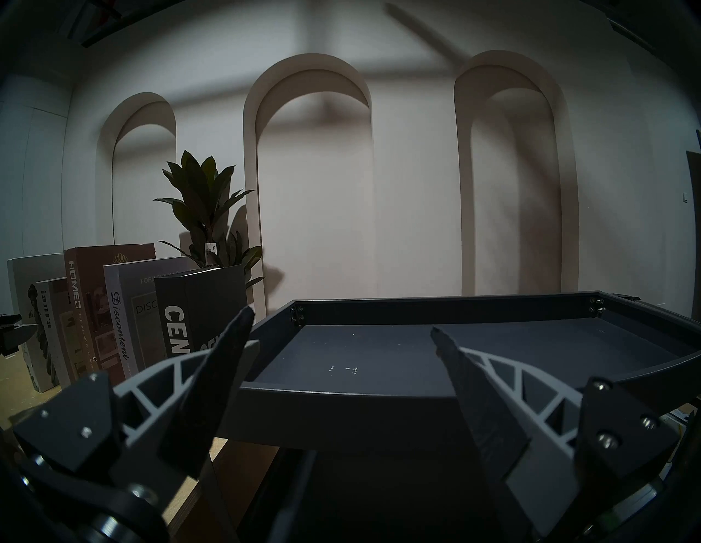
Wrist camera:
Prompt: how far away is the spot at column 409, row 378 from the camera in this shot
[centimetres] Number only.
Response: 34.1

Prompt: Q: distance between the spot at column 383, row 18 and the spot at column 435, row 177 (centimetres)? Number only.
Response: 109.4

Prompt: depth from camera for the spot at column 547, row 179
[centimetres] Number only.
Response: 162.5

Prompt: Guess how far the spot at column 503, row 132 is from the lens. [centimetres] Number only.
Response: 162.1

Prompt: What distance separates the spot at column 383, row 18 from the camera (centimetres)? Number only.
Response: 141.8

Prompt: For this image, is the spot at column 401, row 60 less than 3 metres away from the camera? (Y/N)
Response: Y

